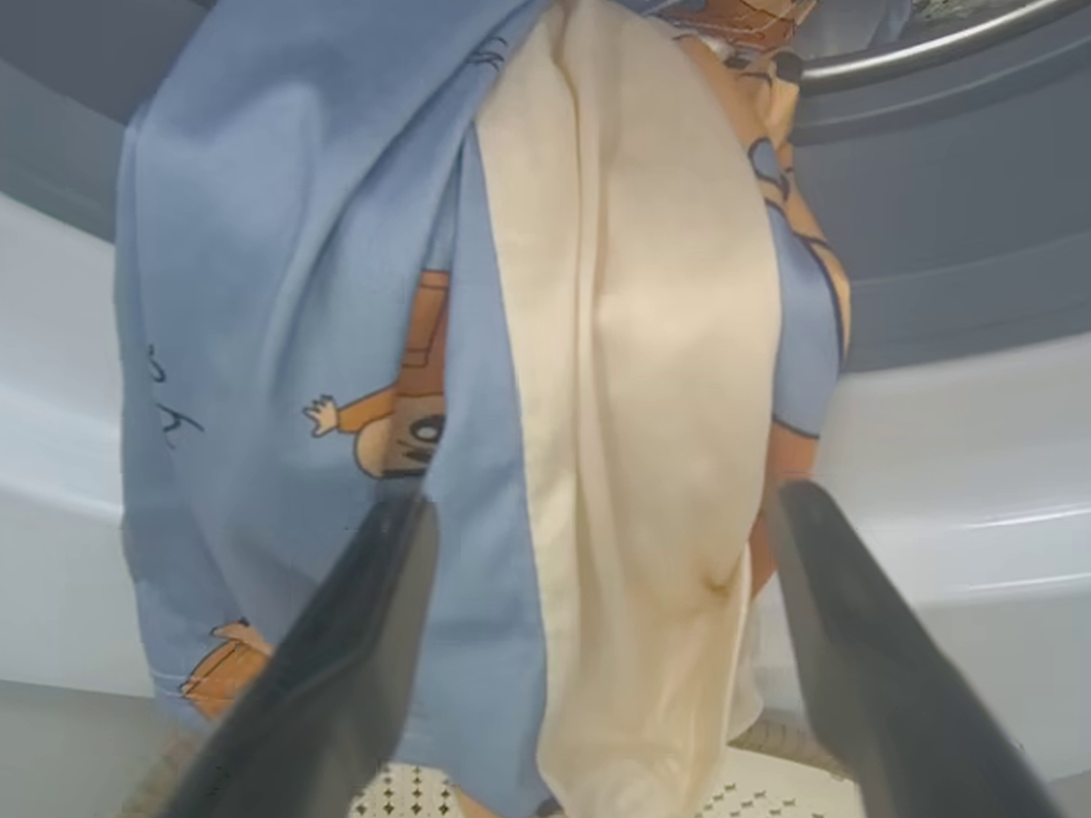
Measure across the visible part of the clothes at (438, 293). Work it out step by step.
Physical size ≈ 12.5 cm
Endpoints: (119, 214), (831, 392)
Apparent size = √((831 − 119)² + (392 − 214)²) = 734 px
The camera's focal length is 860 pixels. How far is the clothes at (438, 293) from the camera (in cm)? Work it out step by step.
Distance = focal length × physical size / apparent size = 860 × 12.5 / 734 = 14.6 cm
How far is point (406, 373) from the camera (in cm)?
14.2
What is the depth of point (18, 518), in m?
0.205
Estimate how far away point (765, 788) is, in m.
0.329
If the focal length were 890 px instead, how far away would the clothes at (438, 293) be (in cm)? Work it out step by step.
Distance = focal length × physical size / apparent size = 890 × 12.5 / 734 = 15.2 cm
